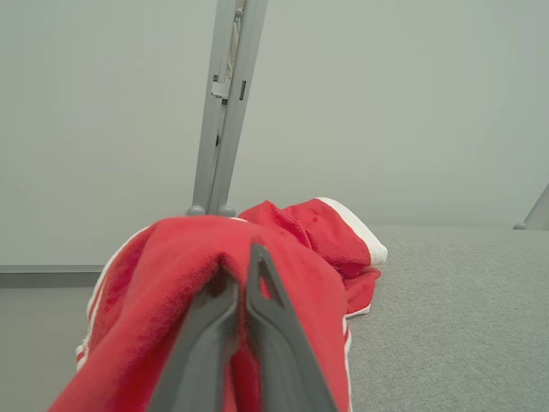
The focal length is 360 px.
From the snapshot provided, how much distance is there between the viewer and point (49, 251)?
2.271 ft

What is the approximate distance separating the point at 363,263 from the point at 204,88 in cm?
44.8

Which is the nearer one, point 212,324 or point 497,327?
point 212,324

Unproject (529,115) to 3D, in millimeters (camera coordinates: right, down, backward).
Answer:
(636, -225, -966)

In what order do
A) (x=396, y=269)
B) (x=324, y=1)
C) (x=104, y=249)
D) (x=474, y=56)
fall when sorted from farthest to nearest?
1. (x=474, y=56)
2. (x=104, y=249)
3. (x=324, y=1)
4. (x=396, y=269)

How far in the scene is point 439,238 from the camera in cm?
59.3

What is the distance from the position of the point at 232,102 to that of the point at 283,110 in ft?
0.361

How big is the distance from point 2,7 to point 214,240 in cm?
63.6

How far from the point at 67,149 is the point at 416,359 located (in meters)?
0.634

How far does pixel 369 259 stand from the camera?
0.395 meters

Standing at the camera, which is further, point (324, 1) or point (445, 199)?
point (445, 199)

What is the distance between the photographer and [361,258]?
1.282 feet

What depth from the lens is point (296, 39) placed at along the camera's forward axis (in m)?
0.678

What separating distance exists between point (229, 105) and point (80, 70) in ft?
0.894

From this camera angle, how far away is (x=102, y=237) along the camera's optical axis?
2.366 feet

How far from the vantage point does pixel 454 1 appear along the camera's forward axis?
74.5 centimetres

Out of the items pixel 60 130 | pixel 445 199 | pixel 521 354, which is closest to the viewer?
pixel 521 354

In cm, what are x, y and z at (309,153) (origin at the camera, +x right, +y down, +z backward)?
(7.6, -11.6, -80.5)

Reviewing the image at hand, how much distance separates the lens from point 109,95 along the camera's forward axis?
602 mm

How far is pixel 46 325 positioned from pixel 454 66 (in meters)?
1.016

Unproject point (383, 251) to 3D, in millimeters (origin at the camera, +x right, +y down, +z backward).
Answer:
(118, 50, -402)

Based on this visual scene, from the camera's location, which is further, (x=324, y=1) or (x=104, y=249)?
(x=104, y=249)

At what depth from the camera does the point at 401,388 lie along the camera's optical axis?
0.992 ft
